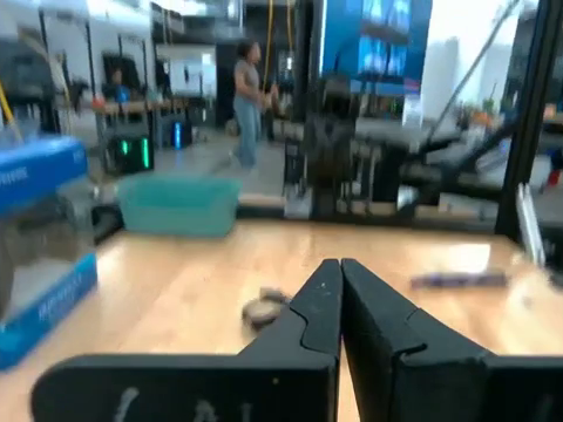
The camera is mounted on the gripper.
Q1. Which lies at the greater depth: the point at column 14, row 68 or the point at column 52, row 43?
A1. point at column 52, row 43

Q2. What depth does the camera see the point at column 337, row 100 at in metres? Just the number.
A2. 0.58

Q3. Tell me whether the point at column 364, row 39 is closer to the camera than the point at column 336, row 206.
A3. No.

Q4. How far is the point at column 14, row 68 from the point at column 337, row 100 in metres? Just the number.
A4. 4.44

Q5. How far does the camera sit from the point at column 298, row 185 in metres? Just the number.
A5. 0.87

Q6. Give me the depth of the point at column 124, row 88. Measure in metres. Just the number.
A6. 5.09

